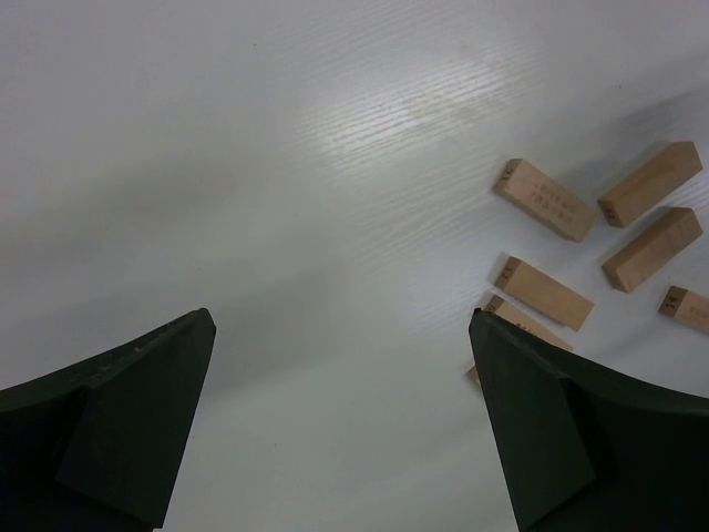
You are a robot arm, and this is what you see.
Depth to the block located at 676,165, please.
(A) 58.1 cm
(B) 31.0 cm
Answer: B
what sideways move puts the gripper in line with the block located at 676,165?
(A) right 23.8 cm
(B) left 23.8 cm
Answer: A
